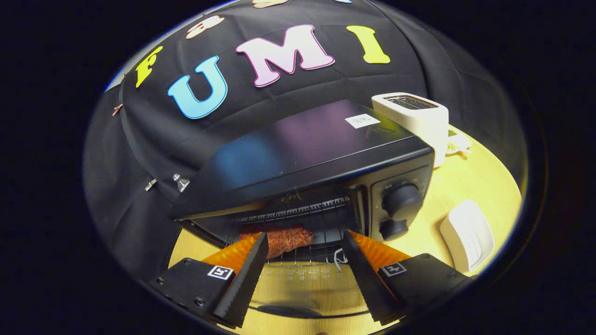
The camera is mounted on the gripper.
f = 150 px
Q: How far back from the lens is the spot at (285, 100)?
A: 23.2 in
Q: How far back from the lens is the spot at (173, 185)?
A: 25.8 in
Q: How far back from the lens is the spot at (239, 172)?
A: 6.3 in
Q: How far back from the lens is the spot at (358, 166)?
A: 3.8 in
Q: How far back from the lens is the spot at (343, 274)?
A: 6.9 in
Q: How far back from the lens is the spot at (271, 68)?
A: 19.4 in
